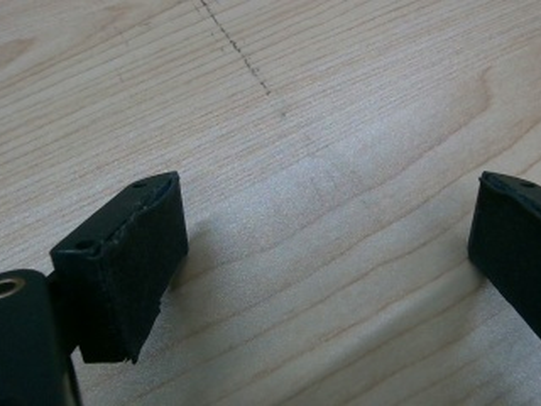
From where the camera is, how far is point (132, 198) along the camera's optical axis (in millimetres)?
80

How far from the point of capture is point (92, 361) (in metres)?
0.070

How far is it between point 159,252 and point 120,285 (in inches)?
0.57

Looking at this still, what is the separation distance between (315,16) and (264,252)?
93 millimetres

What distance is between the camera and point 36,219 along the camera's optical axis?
0.356ft

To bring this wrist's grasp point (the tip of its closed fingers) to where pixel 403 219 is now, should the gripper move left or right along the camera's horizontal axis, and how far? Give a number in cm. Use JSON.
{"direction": "right", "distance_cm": 1.7}

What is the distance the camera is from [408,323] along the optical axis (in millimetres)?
89

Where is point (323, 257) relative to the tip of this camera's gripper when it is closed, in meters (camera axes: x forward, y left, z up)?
(-0.013, 0.006, -0.008)

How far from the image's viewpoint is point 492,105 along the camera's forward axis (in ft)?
0.379

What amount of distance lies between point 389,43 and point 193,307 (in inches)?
4.36

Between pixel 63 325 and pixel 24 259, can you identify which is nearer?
pixel 63 325

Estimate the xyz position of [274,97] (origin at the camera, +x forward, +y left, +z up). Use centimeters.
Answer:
(12.1, -0.2, 3.5)

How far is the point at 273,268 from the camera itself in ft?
0.322

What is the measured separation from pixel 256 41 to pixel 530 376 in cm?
13.0

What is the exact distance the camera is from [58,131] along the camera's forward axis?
0.121m

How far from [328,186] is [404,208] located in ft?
0.075

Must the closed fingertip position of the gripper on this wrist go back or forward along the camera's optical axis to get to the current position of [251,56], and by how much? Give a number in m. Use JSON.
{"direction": "forward", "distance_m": 0.018}

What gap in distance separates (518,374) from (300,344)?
53 mm

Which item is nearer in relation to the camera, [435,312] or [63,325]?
[63,325]

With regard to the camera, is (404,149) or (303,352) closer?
(303,352)

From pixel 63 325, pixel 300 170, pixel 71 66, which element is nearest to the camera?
pixel 63 325

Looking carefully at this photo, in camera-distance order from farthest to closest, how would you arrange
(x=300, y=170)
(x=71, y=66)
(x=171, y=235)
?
(x=71, y=66)
(x=300, y=170)
(x=171, y=235)

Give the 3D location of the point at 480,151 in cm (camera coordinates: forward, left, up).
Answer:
(10.9, -6.6, 1.6)

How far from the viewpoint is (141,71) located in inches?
5.07

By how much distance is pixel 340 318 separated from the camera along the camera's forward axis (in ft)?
0.299

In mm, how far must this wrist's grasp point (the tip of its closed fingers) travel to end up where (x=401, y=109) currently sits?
44

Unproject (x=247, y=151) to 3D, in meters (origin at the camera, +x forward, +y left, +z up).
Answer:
(0.114, 0.007, 0.016)
